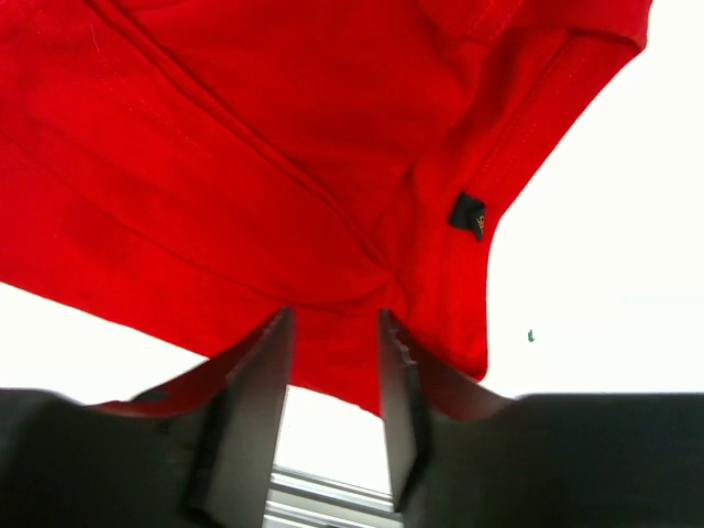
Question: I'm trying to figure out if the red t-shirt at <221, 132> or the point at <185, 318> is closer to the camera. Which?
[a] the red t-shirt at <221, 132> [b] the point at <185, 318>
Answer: a

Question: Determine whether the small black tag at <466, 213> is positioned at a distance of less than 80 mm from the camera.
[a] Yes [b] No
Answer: b

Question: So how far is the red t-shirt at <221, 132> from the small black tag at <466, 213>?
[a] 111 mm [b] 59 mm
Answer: a

